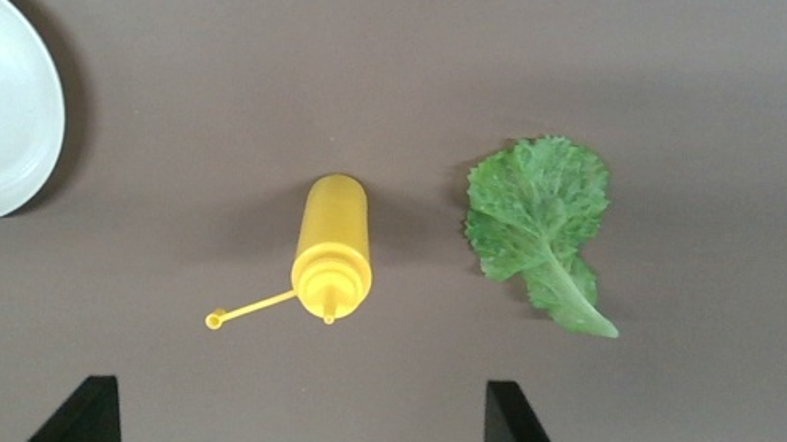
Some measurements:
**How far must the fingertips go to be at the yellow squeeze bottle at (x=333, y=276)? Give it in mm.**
188

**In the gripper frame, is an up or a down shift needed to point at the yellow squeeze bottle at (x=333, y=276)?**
down

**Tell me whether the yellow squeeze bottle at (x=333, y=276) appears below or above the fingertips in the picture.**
above

